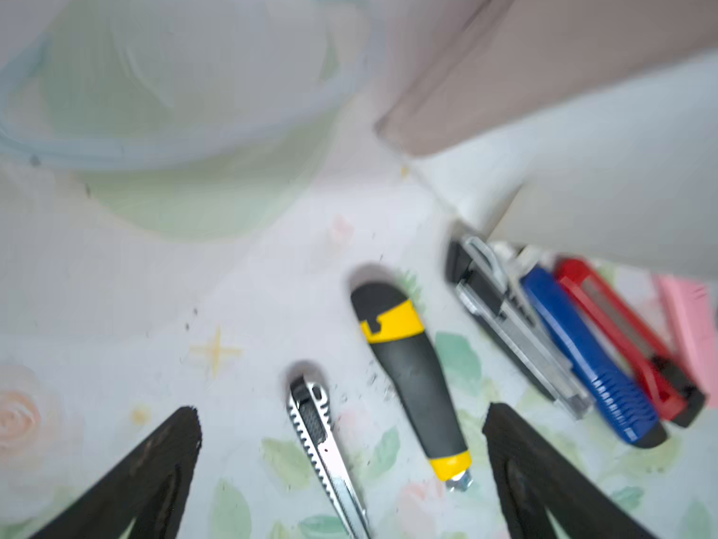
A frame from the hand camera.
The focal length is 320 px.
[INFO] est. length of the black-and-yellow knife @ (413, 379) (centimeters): 15.4
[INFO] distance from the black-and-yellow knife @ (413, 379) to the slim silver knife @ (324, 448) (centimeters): 7.6
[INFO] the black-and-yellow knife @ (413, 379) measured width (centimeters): 3.4
